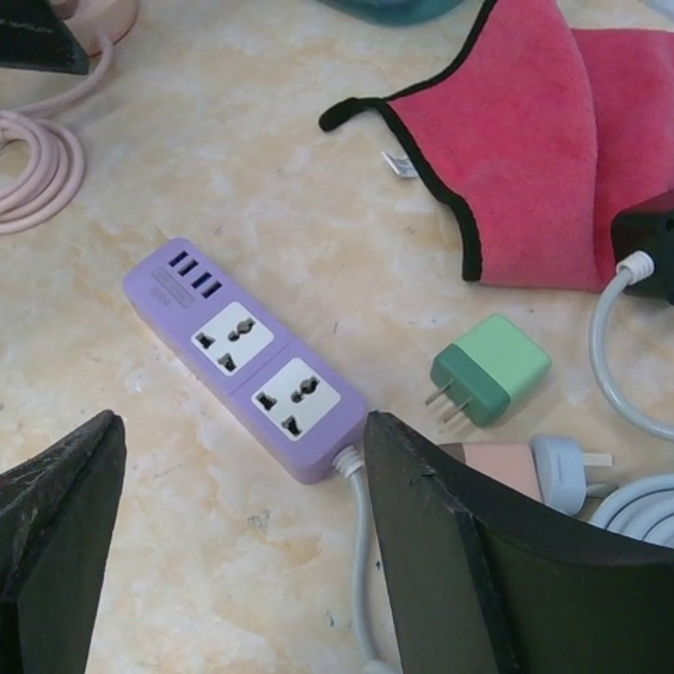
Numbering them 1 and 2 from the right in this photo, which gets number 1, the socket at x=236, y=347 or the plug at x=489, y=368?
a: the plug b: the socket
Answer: a
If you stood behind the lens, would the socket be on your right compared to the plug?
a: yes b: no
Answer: b
